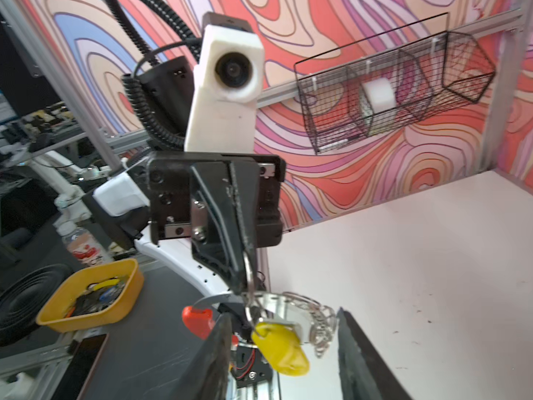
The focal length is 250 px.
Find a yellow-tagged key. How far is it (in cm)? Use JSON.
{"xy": [278, 342], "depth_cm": 10.9}
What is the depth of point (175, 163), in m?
0.158
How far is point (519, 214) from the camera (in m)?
0.600
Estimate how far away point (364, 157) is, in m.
0.737
